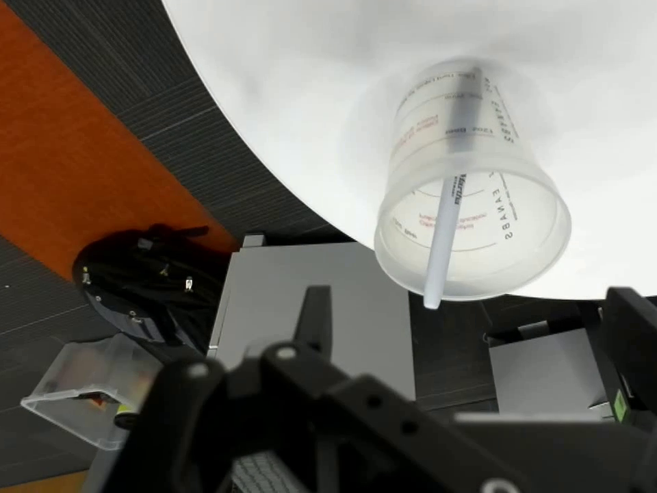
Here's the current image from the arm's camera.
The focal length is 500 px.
Question: Who's farther from the camera here, point (86, 31) or point (360, 57)? Answer in a sentence.
Answer: My answer is point (86, 31).

Question: At what distance from the camera does point (294, 85) appear? Answer in a sentence.
Answer: It's 0.304 metres away.

Question: Judging by depth only, is point (427, 155) nearer to the viewer than point (564, 103)? True or false?
Answer: True

Question: Measure how much further back point (230, 204) is relative to point (573, 433). Tell me briefly.
Answer: Around 1.281 metres, I think.

